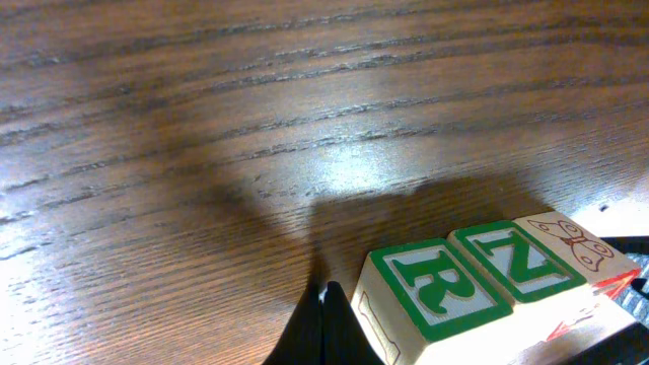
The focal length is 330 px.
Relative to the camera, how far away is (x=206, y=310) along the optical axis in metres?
0.083

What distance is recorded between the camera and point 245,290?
0.279 feet

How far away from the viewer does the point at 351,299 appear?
0.351 ft

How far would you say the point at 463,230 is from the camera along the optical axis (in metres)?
0.106

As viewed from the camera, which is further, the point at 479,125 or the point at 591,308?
the point at 591,308

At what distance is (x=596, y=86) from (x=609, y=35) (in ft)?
0.049

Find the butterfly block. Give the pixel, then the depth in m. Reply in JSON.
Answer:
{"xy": [573, 246], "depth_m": 0.110}

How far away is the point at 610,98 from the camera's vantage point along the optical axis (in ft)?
0.331

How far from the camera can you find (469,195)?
0.329 ft

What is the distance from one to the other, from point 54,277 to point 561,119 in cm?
13.2

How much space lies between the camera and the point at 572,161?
4.46 inches

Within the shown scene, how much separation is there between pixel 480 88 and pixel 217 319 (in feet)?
0.290

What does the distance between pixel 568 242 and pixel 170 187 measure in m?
0.124

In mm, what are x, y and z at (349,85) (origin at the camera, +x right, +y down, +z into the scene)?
(5, -19, 64)

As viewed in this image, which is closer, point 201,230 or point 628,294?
point 201,230

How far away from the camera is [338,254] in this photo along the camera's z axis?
0.091 metres

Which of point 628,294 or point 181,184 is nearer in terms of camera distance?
point 181,184

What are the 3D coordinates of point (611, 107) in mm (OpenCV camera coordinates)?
(92, -24, 104)
